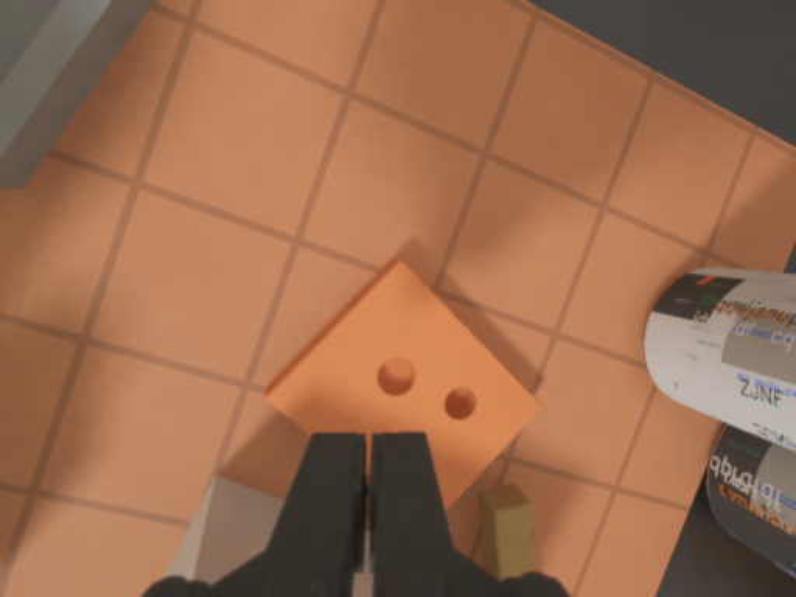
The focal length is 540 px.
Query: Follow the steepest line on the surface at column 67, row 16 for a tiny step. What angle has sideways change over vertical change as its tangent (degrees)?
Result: 90°
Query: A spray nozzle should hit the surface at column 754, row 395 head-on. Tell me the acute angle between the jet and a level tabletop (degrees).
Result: 0°
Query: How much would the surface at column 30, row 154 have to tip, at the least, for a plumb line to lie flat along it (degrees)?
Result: 0°
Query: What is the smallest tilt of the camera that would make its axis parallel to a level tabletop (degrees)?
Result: 75°
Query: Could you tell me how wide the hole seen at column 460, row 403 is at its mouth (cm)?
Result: 1 centimeter
